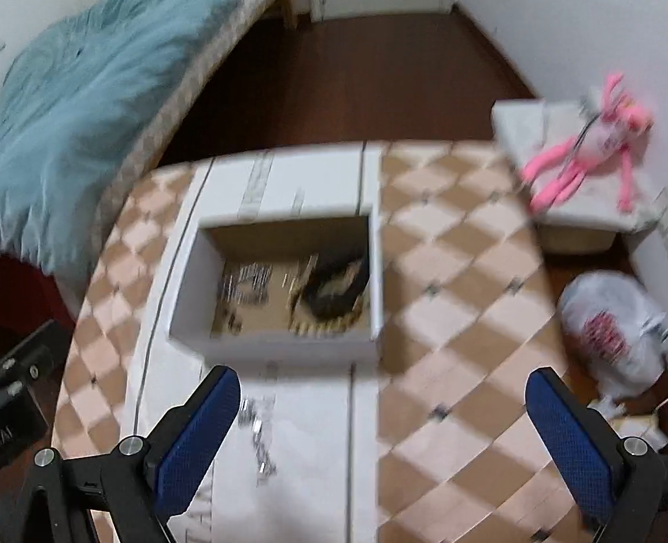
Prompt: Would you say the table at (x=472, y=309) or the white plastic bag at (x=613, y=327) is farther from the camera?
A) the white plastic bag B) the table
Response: A

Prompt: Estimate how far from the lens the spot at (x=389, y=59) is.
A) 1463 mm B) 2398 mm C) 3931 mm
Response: A

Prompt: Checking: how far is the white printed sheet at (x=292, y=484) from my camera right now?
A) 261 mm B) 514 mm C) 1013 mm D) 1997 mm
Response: A

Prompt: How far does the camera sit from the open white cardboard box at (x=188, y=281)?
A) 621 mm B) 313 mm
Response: B

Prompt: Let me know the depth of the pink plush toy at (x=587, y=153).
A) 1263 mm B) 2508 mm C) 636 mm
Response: C

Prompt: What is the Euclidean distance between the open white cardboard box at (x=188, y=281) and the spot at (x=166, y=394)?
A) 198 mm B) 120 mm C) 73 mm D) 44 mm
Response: B

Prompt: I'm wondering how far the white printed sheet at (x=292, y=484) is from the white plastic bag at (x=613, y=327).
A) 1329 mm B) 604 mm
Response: B

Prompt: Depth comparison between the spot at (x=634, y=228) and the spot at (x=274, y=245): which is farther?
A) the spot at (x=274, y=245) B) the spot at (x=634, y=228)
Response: B

